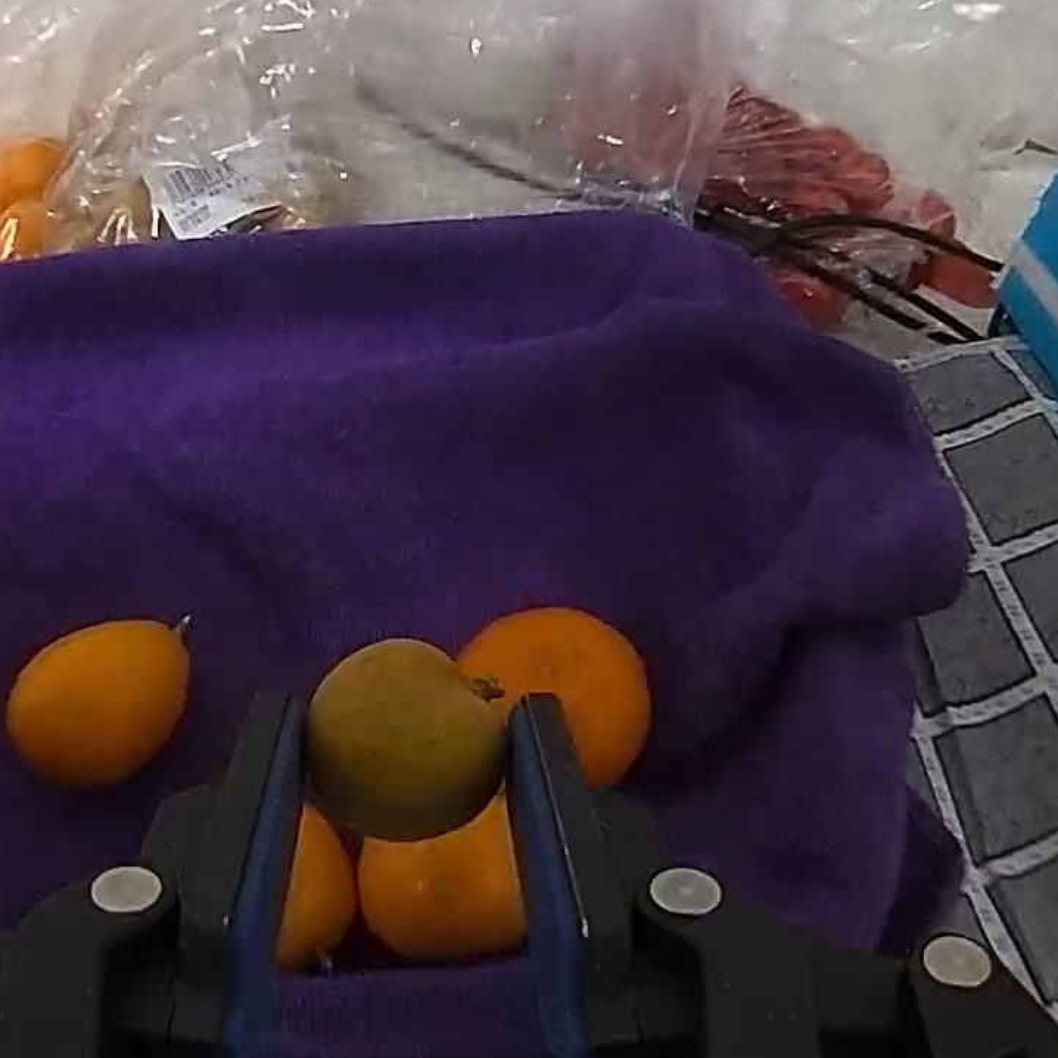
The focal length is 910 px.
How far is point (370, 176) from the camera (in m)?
0.284
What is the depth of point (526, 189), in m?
0.282
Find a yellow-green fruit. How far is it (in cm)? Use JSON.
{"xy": [405, 759], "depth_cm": 11.1}
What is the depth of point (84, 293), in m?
0.265
